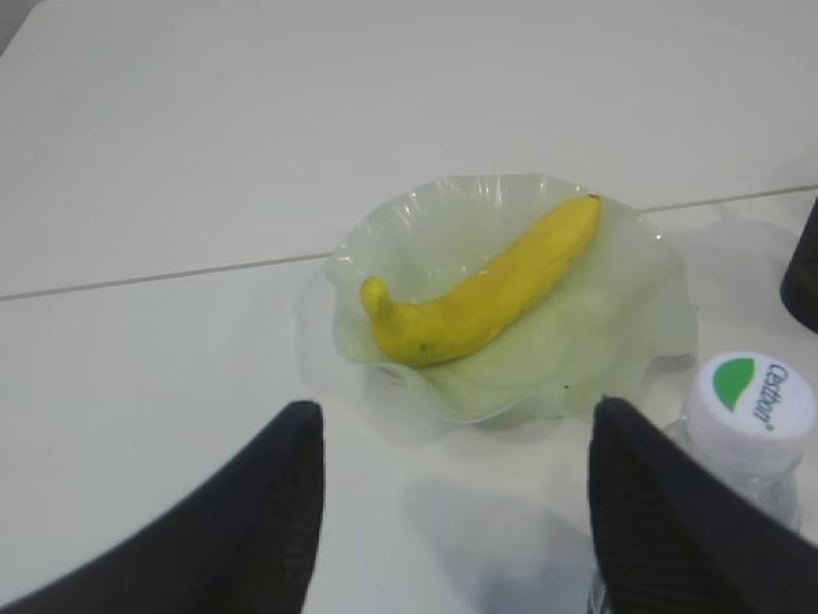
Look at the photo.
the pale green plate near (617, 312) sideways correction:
right: 107 millimetres
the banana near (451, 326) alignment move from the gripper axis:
left: 1 millimetre / down: 99 millimetres
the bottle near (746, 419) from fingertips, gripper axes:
right: 75 millimetres, down: 25 millimetres, forward: 54 millimetres
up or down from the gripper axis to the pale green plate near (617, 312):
down
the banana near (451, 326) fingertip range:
280 millimetres
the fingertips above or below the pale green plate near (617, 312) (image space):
below
